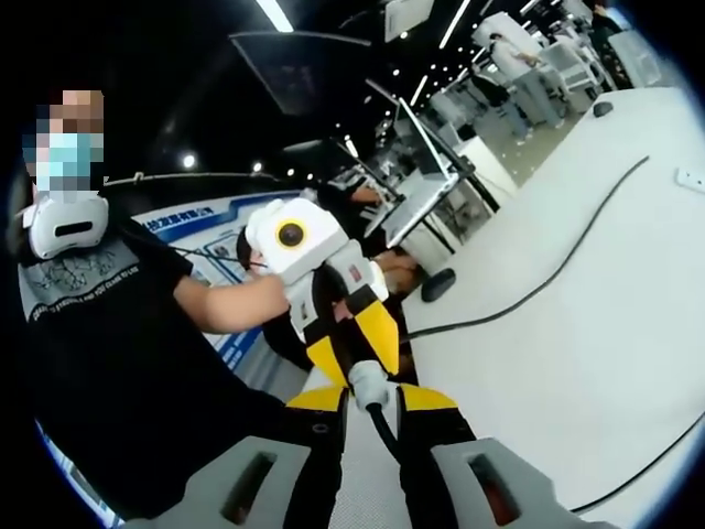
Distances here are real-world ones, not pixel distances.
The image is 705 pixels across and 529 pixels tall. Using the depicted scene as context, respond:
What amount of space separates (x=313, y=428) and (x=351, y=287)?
0.128m

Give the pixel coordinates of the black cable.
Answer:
(383, 424)

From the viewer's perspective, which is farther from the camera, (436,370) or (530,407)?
(436,370)

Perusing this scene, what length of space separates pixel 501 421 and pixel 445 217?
8.657 feet

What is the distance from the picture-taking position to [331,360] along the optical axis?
0.146 meters

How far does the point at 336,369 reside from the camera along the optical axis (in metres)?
0.141

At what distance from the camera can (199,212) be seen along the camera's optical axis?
1.988m

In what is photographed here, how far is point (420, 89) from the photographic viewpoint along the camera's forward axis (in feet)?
12.727

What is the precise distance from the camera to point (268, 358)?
185.8cm

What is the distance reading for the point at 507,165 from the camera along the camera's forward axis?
2.526 metres

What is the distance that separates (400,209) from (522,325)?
0.659 meters

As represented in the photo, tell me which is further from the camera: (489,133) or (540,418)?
(489,133)

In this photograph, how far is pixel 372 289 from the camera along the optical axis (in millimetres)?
180

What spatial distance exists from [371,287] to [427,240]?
1696 mm

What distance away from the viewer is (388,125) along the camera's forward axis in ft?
14.989

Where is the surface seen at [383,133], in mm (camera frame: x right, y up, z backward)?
(463, 3225, -4657)

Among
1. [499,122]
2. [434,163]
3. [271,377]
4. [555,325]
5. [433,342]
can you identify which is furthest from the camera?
[499,122]

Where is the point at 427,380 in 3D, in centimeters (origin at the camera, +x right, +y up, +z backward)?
(10.6, -17.6, -34.7)
